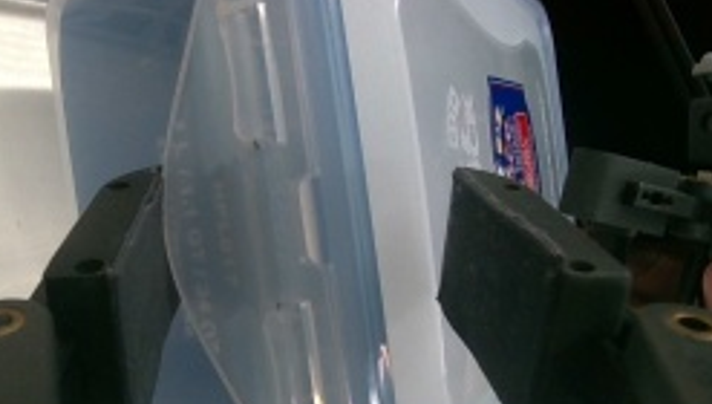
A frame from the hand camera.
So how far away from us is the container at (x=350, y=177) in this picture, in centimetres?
10.3
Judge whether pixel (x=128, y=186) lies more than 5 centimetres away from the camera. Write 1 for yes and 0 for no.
1
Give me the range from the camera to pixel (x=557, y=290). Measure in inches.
3.2
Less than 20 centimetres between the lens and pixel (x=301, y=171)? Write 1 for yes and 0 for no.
1
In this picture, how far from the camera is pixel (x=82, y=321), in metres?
0.077
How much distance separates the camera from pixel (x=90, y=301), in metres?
0.076
